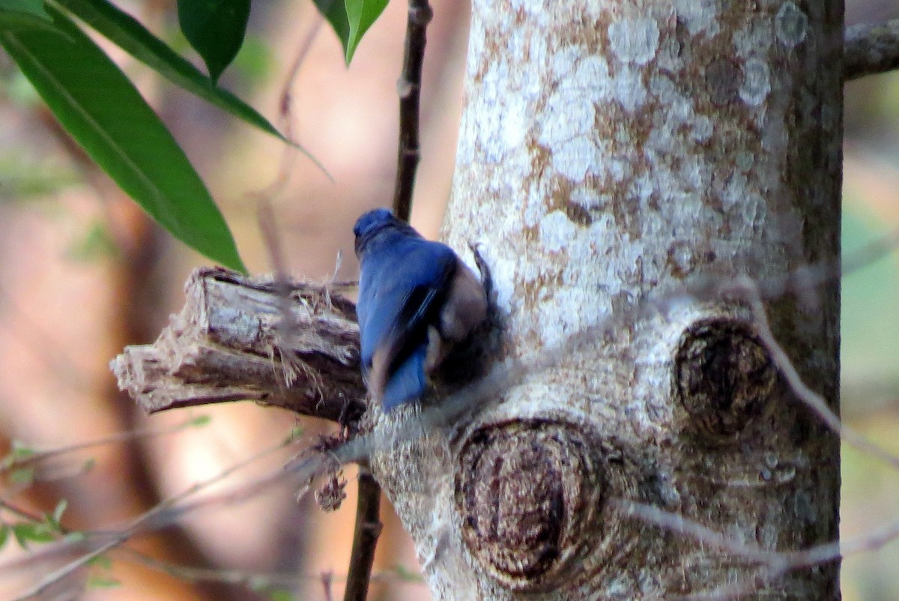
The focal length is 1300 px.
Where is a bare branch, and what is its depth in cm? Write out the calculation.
Pixel: (251, 351)
Endpoints: (111, 363), (356, 349)
Apparent size = √((356 - 111)² + (363 - 349)²) = 245 px
True size ≈ 15.1 cm
Distance = focal length × true size / apparent size = 1300 × 15.1 / 245 = 80.1 cm
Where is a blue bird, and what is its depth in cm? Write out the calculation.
Pixel: (410, 306)
Endpoints: (404, 223), (412, 399)
Apparent size = √((412 - 404)² + (399 - 223)²) = 176 px
True size ≈ 10.5 cm
Distance = focal length × true size / apparent size = 1300 × 10.5 / 176 = 77.6 cm
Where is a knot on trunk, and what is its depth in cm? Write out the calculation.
Pixel: (529, 499)
Endpoints: (527, 589), (532, 420)
Apparent size = √((532 - 527)² + (589 - 420)²) = 169 px
True size ≈ 8.9 cm
Distance = focal length × true size / apparent size = 1300 × 8.9 / 169 = 68.5 cm
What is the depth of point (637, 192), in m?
0.73
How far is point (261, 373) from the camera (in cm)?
78.2
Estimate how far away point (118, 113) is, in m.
0.91
